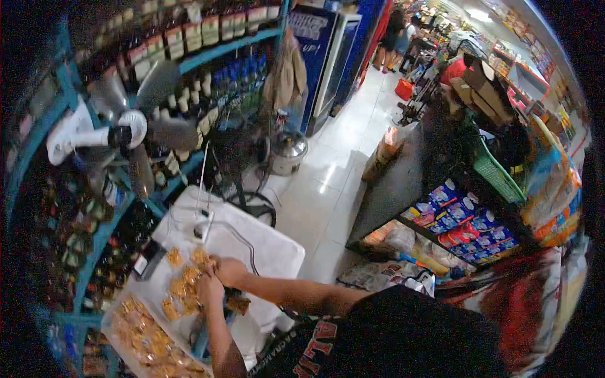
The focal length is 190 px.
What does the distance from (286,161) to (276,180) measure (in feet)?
0.523

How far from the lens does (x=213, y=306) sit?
33.1 centimetres

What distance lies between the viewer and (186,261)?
46.7 centimetres

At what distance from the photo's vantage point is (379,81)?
289.9 cm

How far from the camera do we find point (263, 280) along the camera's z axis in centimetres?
34.4

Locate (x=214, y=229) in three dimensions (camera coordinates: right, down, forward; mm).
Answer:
(-264, 112, 533)

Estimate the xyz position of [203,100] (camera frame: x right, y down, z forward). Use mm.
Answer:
(-479, -446, 780)

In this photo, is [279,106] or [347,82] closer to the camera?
[279,106]

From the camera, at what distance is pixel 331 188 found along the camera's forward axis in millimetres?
1563

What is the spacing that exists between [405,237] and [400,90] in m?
2.677

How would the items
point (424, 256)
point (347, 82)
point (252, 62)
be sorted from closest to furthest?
point (252, 62)
point (424, 256)
point (347, 82)

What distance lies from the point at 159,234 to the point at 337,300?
1.783 ft

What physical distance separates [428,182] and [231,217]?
0.776m

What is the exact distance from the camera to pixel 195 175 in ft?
2.832

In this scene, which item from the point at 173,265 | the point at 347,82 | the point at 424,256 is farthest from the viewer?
the point at 347,82

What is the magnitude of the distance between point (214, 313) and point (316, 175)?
1371mm

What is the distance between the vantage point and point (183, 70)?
0.676 m

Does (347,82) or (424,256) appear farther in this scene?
(347,82)

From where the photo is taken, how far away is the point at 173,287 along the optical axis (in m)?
0.417

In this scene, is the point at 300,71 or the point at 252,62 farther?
the point at 300,71

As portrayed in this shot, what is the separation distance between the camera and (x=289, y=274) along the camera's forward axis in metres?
0.541

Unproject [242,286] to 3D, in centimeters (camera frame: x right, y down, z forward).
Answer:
(-12.4, 19.6, 35.6)

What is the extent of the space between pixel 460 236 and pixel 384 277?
450 millimetres
